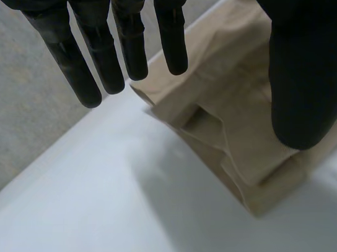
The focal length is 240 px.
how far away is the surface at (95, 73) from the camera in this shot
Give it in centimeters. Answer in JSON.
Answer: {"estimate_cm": 55.1}
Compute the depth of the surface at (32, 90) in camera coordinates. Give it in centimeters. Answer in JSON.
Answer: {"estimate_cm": 51.6}
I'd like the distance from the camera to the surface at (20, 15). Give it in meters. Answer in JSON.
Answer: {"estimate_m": 0.476}
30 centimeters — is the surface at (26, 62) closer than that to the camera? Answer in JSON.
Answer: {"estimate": false}
